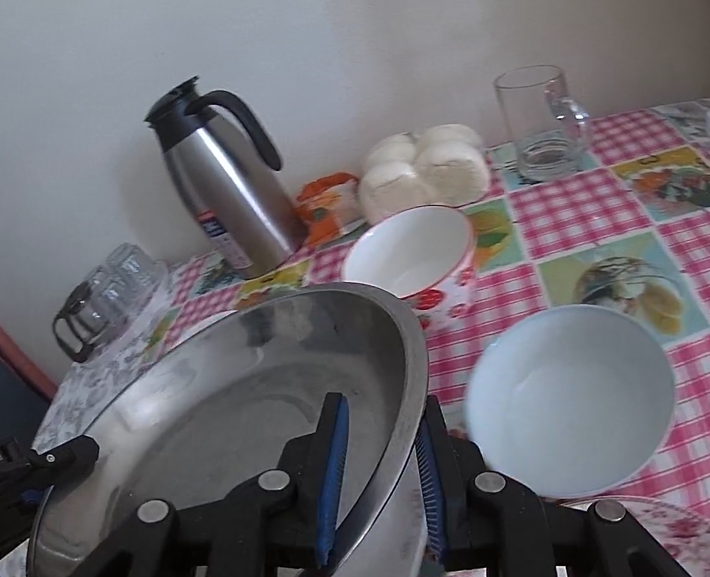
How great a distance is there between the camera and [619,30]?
0.383m

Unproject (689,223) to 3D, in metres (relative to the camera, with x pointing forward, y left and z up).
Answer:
(0.258, -0.295, 0.061)

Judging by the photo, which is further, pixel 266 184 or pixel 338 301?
pixel 266 184

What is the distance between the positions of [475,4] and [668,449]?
538mm

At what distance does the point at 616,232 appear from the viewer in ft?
0.975

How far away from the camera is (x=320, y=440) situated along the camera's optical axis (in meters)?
0.094

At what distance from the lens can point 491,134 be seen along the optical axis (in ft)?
1.751

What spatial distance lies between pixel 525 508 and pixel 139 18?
730 mm

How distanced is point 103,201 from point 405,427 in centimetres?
83.2

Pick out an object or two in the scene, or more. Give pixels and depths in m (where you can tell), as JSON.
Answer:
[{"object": "steel thermos jug", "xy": [233, 193], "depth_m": 0.478}, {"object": "large steel plate", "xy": [239, 414], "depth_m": 0.191}, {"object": "orange packet", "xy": [327, 206], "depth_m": 0.492}, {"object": "glass mug", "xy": [541, 122]}, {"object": "floral plate", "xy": [694, 551]}, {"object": "plain white bowl", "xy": [571, 414], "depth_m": 0.195}]

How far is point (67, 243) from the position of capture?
79.3cm

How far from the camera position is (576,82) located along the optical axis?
1.487 feet

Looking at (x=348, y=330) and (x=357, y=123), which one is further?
(x=357, y=123)

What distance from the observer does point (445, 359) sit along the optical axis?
0.299 m

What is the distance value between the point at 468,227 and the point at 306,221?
29.0cm

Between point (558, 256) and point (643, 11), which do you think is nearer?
point (558, 256)

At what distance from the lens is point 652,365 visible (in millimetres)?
165

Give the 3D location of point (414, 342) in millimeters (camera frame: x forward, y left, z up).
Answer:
(133, -20, -18)
